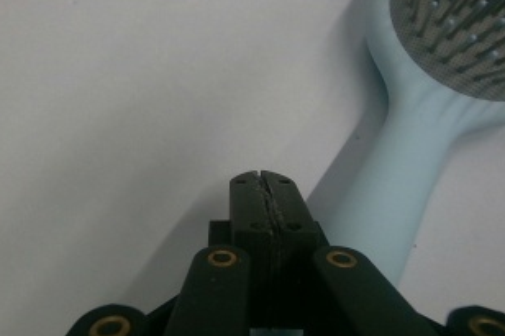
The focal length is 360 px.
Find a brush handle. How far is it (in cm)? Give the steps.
Pixel: (371, 225)
Opposite edges: (358, 172), (427, 199)
Apparent size = sqrt((427 - 358)^2 + (199 - 172)^2) = 74 px
Real size ≈ 2.3 cm
Depth = focal length * real size / apparent size = 360 * 2.3 / 74 = 11.2 cm
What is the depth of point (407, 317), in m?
0.051
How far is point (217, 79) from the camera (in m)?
0.136
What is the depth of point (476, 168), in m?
0.125
